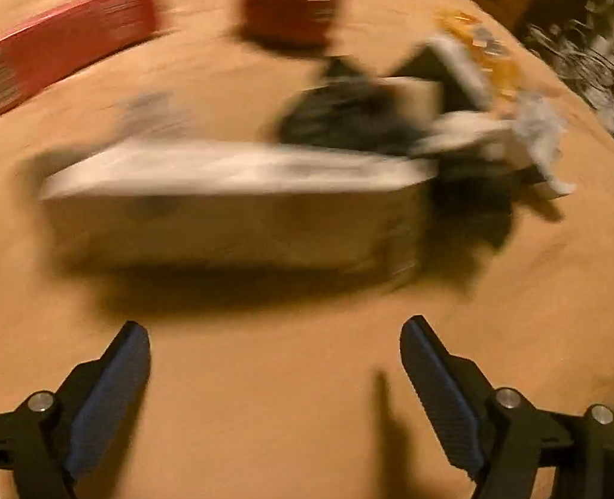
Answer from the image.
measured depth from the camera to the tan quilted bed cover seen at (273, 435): 10.6cm
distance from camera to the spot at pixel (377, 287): 14.6cm
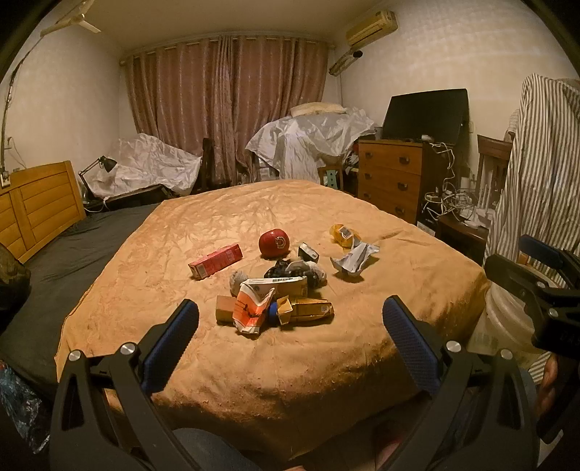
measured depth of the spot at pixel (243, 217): 88.5cm
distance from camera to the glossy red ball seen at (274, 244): 52.6cm
